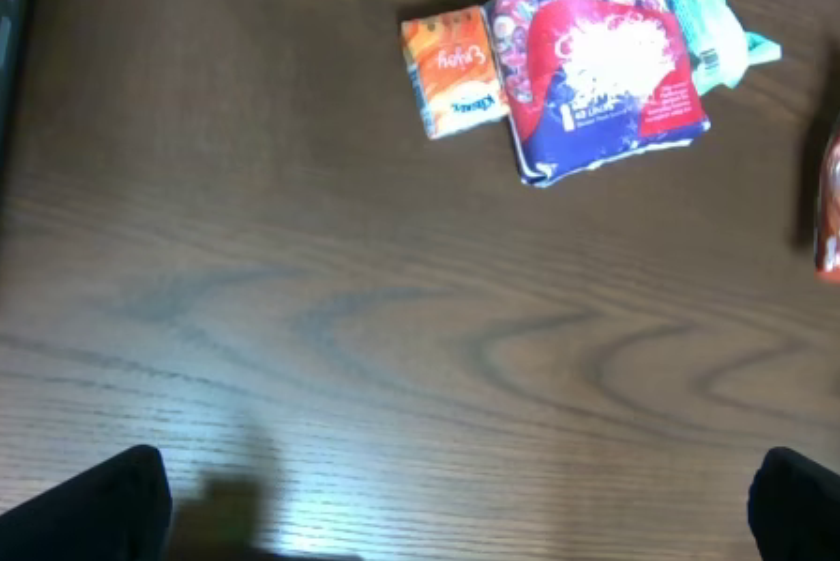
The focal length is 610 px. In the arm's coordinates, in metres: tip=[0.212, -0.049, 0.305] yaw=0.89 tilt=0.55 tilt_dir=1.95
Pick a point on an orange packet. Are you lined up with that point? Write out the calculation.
Orange packet: at (447, 42)
Where the gripper would land: (317, 321)
Error right in the image: about 0.075 m
Error up in the image: about 0.179 m
Image right, in the arm's axes = (cos(yaw), sin(yaw)) = (cos(0.89), sin(0.89)) = (0.629, 0.777)
Image up, in the arm's axes = (-sin(yaw), cos(yaw)) = (-0.777, 0.629)
Move = error right * image right + error up * image up = 0.075 * (0.629, 0.777) + 0.179 * (-0.777, 0.629) = (-0.092, 0.171) m
Target = tip + move = (0.212, -0.049) + (-0.092, 0.171) = (0.120, 0.122) m
Distance to move = sqrt((-0.092)^2 + 0.171^2) = 0.194 m
Lined up (within 0.02 m)? 0.194 >= 0.02, so no
